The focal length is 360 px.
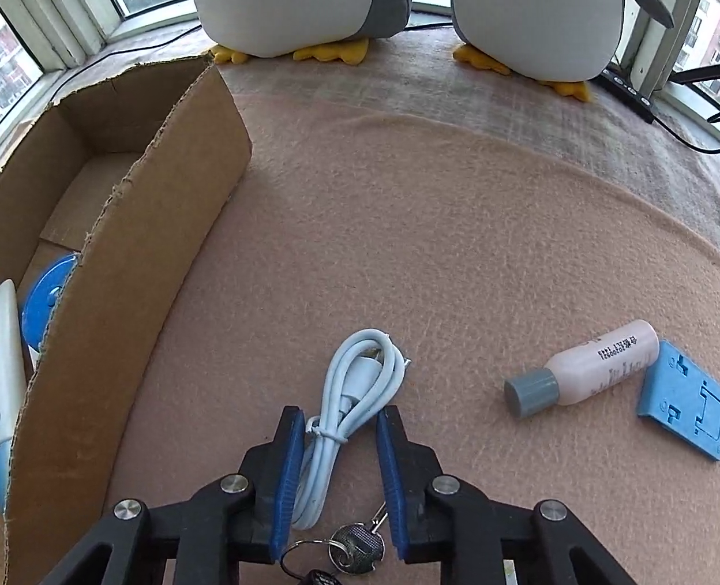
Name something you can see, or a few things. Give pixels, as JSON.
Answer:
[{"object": "blue plastic plate", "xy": [687, 401]}, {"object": "coiled white cable", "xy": [349, 404]}]

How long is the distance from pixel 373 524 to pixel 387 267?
0.10 meters

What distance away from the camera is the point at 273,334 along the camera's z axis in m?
0.14

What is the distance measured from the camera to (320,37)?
211mm

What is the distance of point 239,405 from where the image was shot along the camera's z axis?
129 mm

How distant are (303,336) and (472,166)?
11.9 centimetres

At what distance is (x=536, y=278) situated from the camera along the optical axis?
142mm

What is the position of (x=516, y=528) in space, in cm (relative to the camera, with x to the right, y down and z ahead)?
(3.6, 5.1, 6.1)

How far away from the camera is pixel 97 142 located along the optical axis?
19.2 cm

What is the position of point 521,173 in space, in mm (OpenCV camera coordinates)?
(84, -63, 166)

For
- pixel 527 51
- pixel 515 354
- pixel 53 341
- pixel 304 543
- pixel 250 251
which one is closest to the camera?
pixel 53 341

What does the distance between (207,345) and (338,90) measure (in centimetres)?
17.6

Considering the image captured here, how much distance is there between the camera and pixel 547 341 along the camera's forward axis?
13.1 centimetres

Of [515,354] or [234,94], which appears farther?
[234,94]

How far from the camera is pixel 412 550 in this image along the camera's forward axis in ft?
0.19

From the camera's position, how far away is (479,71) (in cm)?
21.1

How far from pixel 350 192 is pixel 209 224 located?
6.9 cm

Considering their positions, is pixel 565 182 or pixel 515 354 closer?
pixel 515 354
